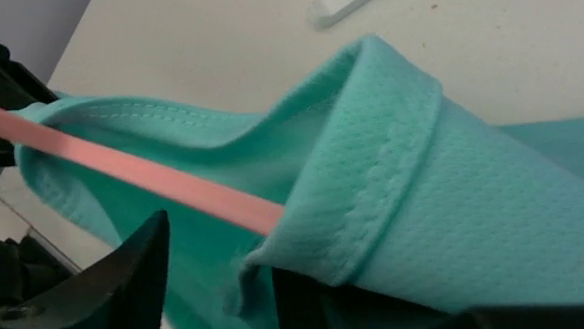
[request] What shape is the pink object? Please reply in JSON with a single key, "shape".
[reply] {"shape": "long, straight, narrow strip"}
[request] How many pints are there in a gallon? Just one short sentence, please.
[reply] There are 8 pints in a gallon.
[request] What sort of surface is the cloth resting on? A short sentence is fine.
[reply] It is resting on a pale, off-white surface.
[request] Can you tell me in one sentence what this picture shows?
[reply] A close-up of teal fabric with stitched hems, with a pink bar or strip reaching into its opening and dark gripper parts around the edges.
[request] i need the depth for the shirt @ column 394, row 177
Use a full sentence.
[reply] The distance from the camera to the shirt @ column 394, row 177 is 3.4 inches.
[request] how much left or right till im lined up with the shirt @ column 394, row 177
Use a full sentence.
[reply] The side-to-side move that centers the gripper on the shirt @ column 394, row 177 is 1.3 inches to the right.
